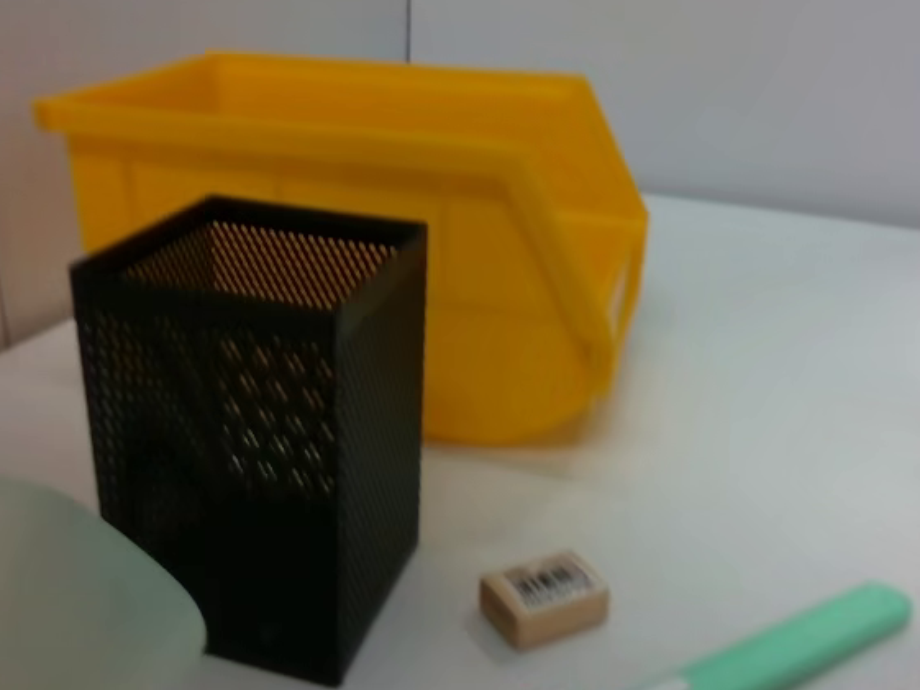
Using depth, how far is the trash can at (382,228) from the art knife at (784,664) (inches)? 6.3
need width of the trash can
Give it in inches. 3.8
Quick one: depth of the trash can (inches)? 11.3
